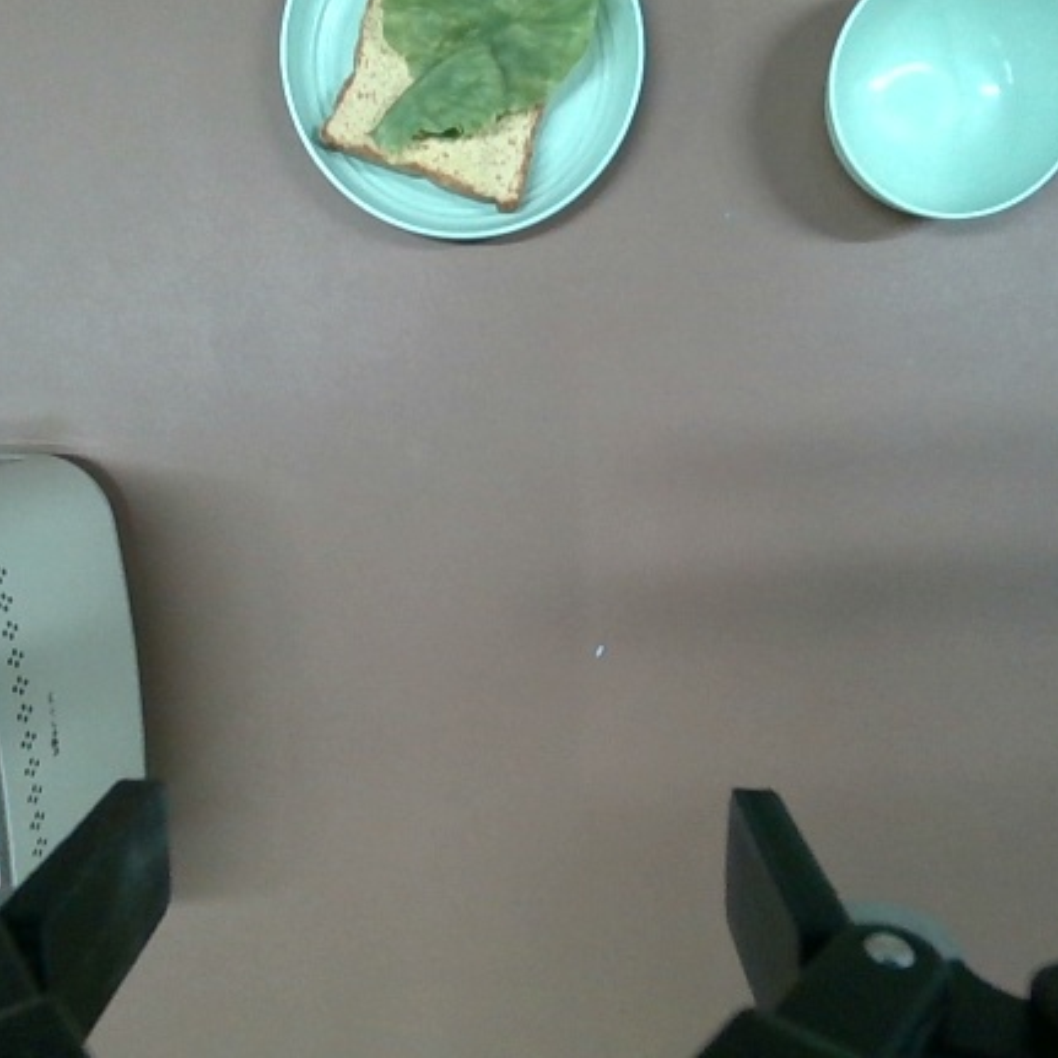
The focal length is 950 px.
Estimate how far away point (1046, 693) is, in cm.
57.5
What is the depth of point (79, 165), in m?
0.547
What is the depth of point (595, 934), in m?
0.597
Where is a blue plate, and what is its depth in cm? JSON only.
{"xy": [590, 111], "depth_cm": 53.3}
